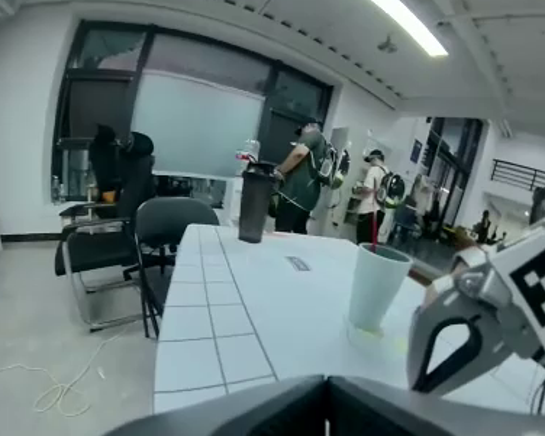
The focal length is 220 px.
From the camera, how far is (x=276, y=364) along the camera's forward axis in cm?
21.7

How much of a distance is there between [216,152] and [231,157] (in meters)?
0.208

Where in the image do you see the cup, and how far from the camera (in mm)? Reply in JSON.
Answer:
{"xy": [379, 287], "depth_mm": 273}

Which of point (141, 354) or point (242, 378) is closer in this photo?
point (242, 378)

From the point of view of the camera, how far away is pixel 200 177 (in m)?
3.093

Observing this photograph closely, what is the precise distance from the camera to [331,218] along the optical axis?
10.160 ft

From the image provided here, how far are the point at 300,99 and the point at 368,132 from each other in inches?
45.34

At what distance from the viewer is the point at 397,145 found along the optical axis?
12.334 feet

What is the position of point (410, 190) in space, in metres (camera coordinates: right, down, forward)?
(2.910, -0.712, 4.173)

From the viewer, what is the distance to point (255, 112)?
10.344 feet

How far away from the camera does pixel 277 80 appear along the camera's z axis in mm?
3113

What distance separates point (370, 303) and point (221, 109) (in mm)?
3256

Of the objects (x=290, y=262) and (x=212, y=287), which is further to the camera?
(x=290, y=262)

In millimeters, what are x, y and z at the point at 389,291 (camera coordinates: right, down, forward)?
(167, 103, 272)

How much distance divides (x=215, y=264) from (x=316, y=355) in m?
0.292

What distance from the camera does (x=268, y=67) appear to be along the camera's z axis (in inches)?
119.09

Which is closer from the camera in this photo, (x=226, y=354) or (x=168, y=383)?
(x=168, y=383)

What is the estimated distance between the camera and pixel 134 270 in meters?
1.916
